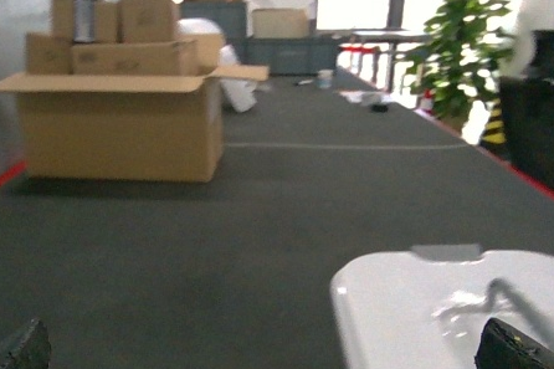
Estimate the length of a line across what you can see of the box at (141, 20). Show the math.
Actual span ≈ 13.3 cm
Edges: (121, 20), (178, 20)
Apparent span = 178 − 121 = 57 px
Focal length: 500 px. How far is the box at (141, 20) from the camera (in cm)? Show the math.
Distance from the camera = focal length × actual span / apparent span = 500 × 13.3 / 57 = 116.7 cm
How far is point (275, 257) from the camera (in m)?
0.84
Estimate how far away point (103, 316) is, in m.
0.69
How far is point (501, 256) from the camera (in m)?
0.48
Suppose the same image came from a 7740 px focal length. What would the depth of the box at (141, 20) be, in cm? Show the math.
Distance from the camera = focal length × actual span / apparent span = 7740 × 13.3 / 57 = 1806.0 cm
